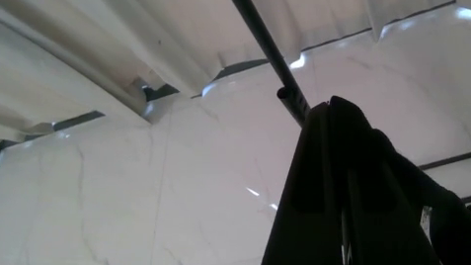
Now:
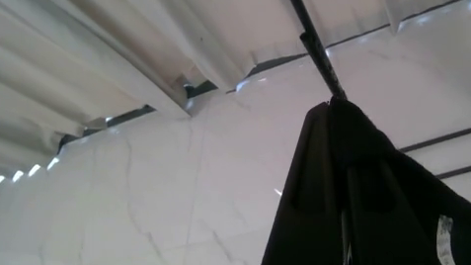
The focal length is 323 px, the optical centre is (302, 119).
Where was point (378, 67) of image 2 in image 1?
[359, 78]
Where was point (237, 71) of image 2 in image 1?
[202, 74]
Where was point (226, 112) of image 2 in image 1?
[191, 120]
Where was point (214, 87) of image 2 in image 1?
[177, 91]
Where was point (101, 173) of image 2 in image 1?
[48, 186]
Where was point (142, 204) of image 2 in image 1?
[97, 225]
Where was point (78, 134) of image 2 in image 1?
[19, 140]
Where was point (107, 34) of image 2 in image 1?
[41, 35]
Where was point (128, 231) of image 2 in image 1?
[82, 257]
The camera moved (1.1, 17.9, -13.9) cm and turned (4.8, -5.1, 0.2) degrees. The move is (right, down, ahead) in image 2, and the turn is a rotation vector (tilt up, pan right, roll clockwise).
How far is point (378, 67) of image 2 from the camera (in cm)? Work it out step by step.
In image 1: (359, 78)
Lens distortion: small
With the camera's turn undone = (359, 78) rotated by (-4.8, 5.1, -0.2) degrees = (389, 104)
Shift in y = 104 - 67 = 37 px
Pixels from centre = 104 - 119 = -15 px
Depth = (focal length * move down - pixels from centre * move ahead) / shift = (323 * 17.9 - (-15) * (-13.9)) / 37 = (5781.7 - 208.5) / 37 = 5573.2 / 37 = 150.6 cm
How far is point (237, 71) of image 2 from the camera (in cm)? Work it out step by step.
In image 1: (202, 74)
Lens distortion: small
With the camera's turn undone = (202, 74) rotated by (-4.8, 5.1, -0.2) degrees = (233, 102)
Shift in y = 102 - 71 = 31 px
Pixels from centre = 102 - 119 = -17 px
Depth = (focal length * move down - pixels from centre * move ahead) / shift = (323 * 17.9 - (-17) * (-13.9)) / 31 = (5781.7 - 236.3) / 31 = 5545.4 / 31 = 178.9 cm
